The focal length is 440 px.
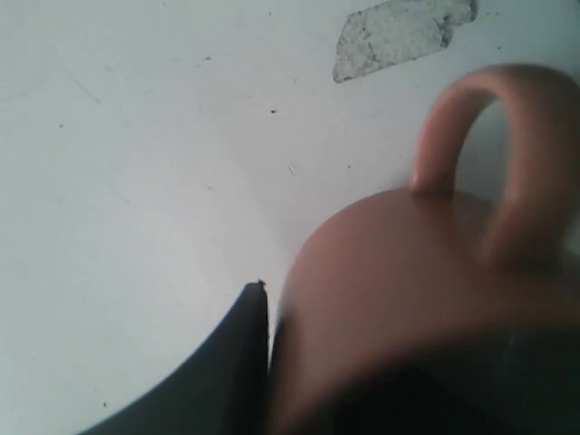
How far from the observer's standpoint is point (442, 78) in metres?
0.154

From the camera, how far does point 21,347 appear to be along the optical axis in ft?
0.564

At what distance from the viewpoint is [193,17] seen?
0.163 m

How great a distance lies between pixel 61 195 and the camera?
0.169 meters

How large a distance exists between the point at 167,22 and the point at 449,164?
11.2cm

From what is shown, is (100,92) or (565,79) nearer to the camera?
(565,79)

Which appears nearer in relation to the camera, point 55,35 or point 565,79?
point 565,79

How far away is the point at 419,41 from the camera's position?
154mm

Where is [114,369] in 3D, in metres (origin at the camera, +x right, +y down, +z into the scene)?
(-0.065, 0.064, 0.168)

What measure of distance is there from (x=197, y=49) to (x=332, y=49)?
0.161ft

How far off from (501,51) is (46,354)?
0.197 m

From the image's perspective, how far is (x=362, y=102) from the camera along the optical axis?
15.7cm

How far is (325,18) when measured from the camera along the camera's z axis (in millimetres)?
158

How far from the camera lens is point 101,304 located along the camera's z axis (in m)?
0.168

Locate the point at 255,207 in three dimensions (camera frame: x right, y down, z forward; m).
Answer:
(-0.012, 0.004, 0.162)

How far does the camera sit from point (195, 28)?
16.3 centimetres

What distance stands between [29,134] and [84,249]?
4.8cm

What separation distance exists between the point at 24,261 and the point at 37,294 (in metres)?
0.014

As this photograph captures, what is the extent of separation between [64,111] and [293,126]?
86 millimetres

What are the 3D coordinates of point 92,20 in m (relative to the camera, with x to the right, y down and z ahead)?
(-0.072, -0.066, 0.167)
